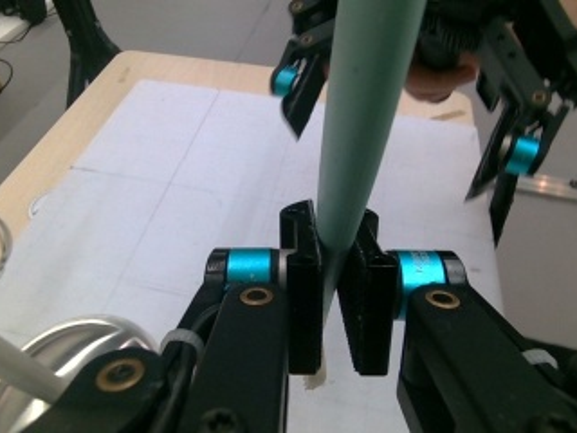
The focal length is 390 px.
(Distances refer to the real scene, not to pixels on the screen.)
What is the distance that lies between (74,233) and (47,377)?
0.188m

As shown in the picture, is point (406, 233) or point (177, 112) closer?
point (406, 233)

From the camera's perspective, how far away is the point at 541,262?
3.754 feet

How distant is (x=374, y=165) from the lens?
0.243 feet

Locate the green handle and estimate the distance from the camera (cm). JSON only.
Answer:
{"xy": [359, 127], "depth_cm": 6.6}

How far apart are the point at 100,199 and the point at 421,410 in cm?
45.3

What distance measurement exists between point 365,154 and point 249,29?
207.4 centimetres

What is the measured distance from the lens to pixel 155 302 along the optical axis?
373mm

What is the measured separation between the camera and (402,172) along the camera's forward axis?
1.585ft

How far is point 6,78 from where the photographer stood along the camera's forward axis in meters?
1.656

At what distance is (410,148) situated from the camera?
0.509m

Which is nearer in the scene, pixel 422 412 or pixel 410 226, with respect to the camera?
pixel 422 412

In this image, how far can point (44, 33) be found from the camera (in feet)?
6.212

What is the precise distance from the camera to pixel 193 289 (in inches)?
15.05

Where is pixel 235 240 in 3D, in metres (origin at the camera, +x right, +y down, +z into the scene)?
(-0.057, 0.026, 0.417)

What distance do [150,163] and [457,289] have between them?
46.7 centimetres

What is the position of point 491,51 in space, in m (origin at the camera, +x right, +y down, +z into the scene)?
(0.095, -0.077, 0.182)

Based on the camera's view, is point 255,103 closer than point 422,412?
No
